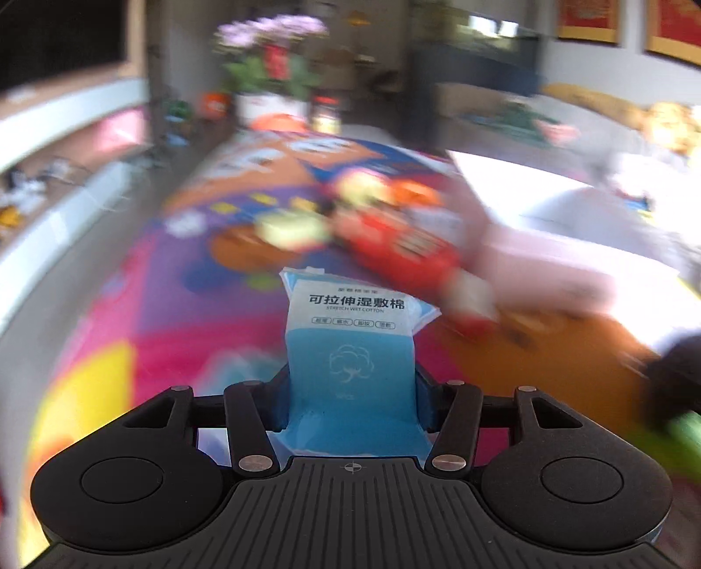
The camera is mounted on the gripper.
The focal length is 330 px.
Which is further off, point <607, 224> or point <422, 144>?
Point <422, 144>
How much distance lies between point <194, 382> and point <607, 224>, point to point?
Roughly 43.2 cm
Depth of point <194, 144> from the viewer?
Roughly 248.1 cm
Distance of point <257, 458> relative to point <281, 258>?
Roughly 21.8 cm
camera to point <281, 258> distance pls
Roughly 26.8 cm
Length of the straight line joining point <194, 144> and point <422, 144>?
Roughly 195.6 cm
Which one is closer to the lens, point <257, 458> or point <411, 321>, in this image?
Point <257, 458>
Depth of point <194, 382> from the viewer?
Roughly 16.3 cm
